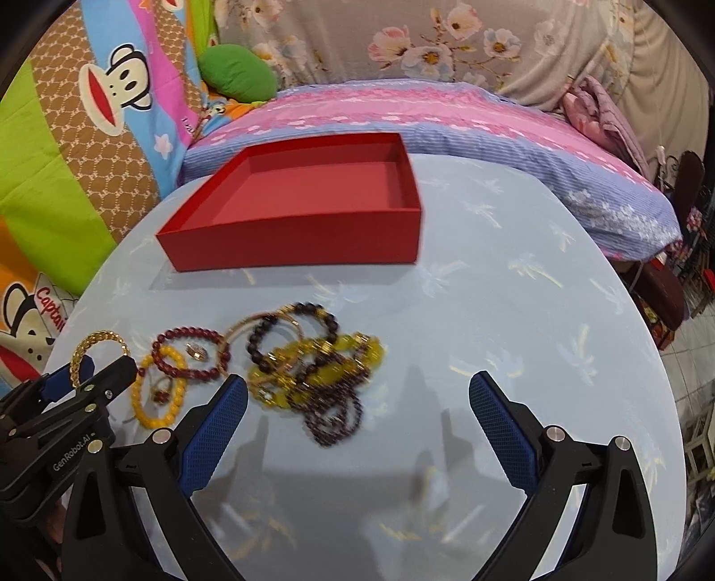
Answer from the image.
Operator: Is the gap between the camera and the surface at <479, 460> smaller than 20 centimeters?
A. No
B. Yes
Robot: B
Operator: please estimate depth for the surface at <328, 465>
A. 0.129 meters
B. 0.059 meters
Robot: A
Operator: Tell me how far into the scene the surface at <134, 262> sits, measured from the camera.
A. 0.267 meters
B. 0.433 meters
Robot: A
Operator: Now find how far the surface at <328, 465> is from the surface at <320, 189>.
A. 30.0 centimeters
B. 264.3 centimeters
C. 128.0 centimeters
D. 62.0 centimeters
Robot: A
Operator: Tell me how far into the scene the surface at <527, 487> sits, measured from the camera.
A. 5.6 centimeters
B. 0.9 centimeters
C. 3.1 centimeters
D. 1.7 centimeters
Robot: A
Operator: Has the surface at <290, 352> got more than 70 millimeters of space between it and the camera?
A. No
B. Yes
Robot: B
